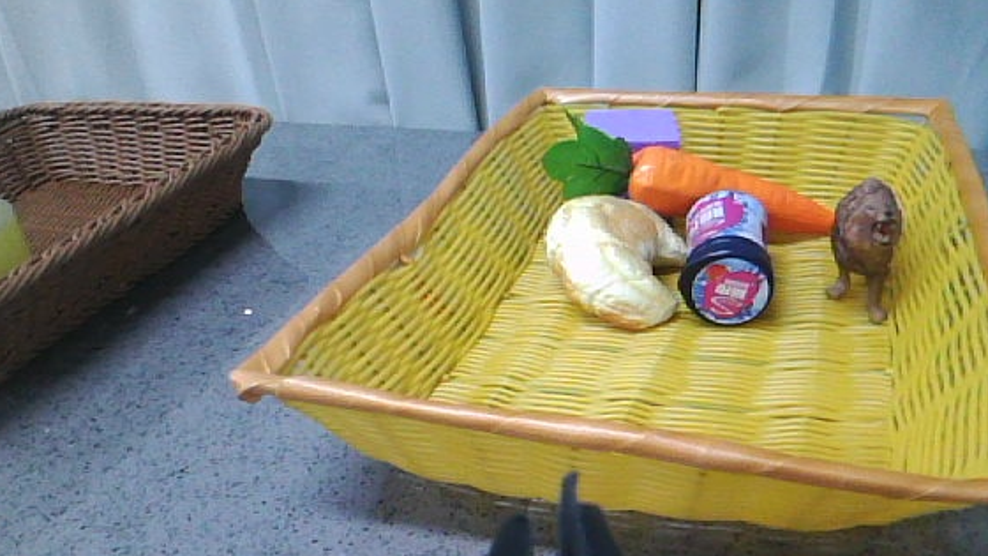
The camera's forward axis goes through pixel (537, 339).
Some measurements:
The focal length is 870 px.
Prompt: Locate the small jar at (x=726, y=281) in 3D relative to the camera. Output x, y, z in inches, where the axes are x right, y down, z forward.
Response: (3.9, -1.2, 17.9)

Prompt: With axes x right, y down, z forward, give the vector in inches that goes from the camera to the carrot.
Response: (3.1, -3.7, 20.3)

